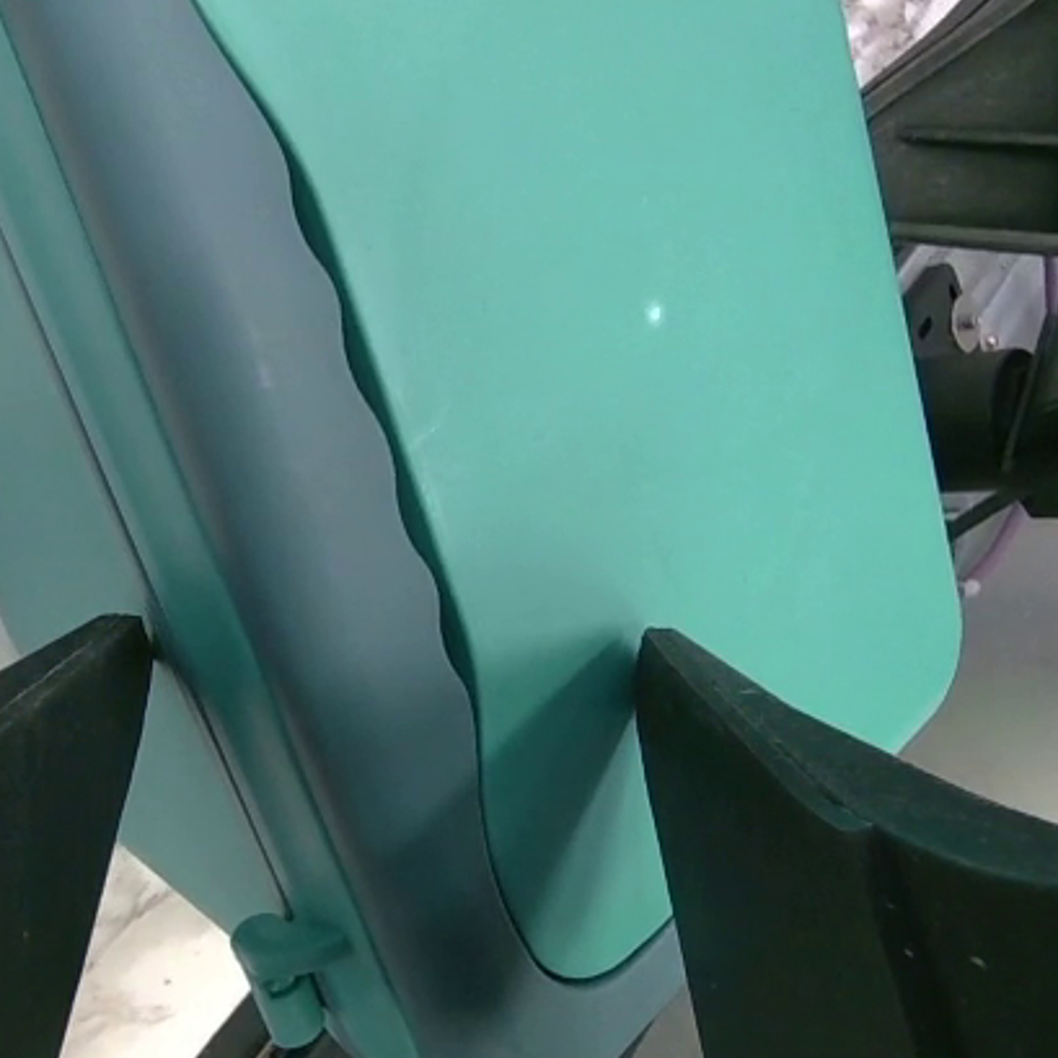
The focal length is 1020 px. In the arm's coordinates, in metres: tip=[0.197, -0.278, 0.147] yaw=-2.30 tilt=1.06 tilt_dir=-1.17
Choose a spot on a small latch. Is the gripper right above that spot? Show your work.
Small latch: pixel (280, 953)
Spot straight below the gripper: (380, 654)
Gap right in the picture ≈ -0.018 m
Gap up in the picture ≈ -0.039 m
Picture right, in the arm's axes = (cos(yaw), sin(yaw)) = (cos(-2.30), sin(-2.30)) = (-0.666, -0.746)
Picture up, in the arm's axes = (-sin(yaw), cos(yaw)) = (0.746, -0.666)
Move = gap right × picture right + gap up × picture up = -0.018 × (-0.666, -0.746) + (-0.039) × (0.746, -0.666) = (-0.017, 0.039) m
Target = tip + move = (0.197, -0.278) + (-0.017, 0.039) = (0.180, -0.239) m
Length of the move = √((-0.017)² + 0.039²) = 0.043 m
Lined up (within 0.02 m)? 0.043 ≥ 0.02, so no
